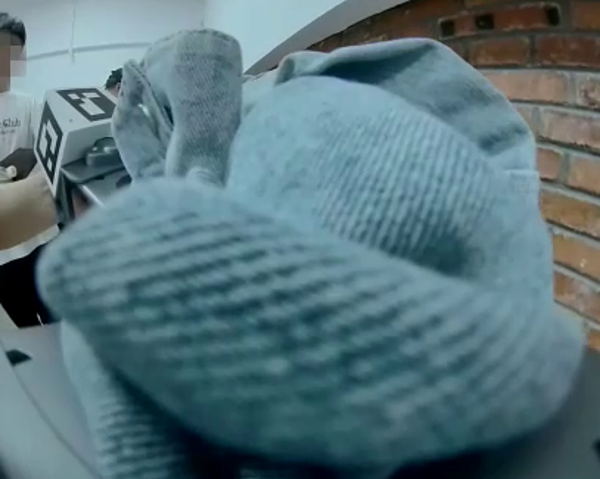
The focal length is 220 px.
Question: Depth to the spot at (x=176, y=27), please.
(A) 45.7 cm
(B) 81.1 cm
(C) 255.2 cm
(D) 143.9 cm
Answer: D

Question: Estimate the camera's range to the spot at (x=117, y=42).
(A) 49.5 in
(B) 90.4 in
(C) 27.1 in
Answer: A

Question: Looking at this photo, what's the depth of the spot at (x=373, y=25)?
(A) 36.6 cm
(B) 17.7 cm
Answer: A

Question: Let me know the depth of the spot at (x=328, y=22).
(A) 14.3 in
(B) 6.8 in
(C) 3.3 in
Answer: A

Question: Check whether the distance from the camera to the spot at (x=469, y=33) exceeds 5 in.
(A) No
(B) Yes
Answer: B

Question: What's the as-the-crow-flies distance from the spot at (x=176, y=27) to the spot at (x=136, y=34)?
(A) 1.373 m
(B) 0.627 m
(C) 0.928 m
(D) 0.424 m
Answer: D

